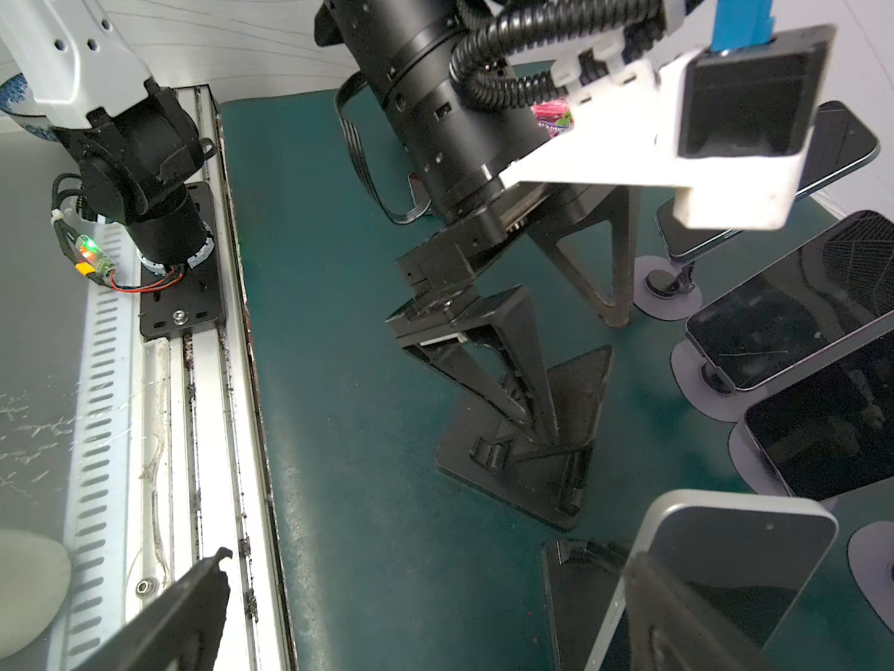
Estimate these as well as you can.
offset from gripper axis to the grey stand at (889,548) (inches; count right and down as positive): (14, 7)
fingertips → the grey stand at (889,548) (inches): 17
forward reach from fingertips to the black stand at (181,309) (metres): 0.30
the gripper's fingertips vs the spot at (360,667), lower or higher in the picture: higher
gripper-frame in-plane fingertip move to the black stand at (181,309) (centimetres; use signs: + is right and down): (-22, 6)
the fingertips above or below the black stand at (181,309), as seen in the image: below
